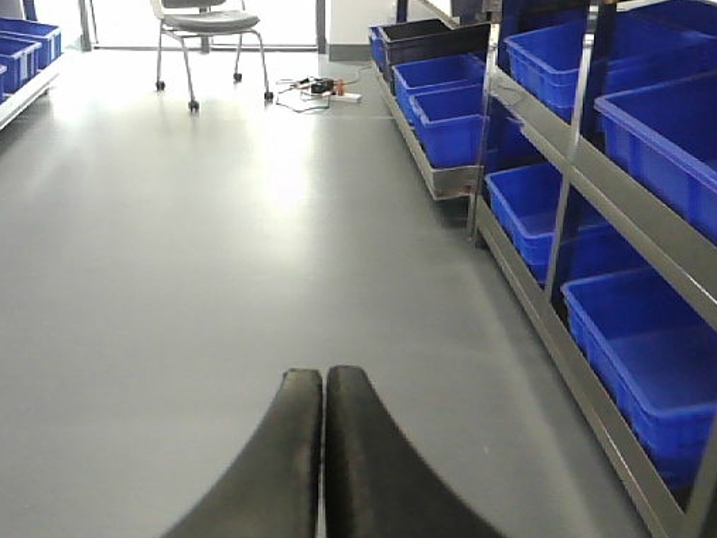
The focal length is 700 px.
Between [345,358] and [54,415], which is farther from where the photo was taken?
[345,358]

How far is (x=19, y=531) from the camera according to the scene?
1220 millimetres

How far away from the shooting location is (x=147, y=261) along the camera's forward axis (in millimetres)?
2146

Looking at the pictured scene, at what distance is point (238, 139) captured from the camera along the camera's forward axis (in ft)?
10.704

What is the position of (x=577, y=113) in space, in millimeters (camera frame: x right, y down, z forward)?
(441, -314, 1435)

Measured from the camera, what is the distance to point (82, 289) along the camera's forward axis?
198.7 centimetres

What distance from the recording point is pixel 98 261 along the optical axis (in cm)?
213.8

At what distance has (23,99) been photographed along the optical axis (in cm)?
313.5

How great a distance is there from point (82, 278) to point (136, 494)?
3.050ft

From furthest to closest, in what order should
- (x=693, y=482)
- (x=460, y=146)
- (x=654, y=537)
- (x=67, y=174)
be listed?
1. (x=67, y=174)
2. (x=460, y=146)
3. (x=654, y=537)
4. (x=693, y=482)

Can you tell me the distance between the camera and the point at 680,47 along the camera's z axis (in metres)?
1.474

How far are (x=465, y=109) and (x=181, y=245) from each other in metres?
1.153

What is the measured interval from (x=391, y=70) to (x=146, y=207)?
4.256 ft

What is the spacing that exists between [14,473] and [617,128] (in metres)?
1.287

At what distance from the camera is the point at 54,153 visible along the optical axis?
300.2cm

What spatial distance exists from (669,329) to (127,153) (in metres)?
2.362

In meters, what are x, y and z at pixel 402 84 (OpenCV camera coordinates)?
(0.173, -0.736, 2.774)

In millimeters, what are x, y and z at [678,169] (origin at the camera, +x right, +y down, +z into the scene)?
(453, -143, 1023)

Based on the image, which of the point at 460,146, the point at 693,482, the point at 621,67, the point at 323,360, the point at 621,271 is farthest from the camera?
the point at 460,146

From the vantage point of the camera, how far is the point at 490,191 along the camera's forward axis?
215.2 cm

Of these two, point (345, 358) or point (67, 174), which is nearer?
point (345, 358)

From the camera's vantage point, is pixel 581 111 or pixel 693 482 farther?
pixel 581 111

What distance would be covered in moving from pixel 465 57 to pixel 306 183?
0.872 metres
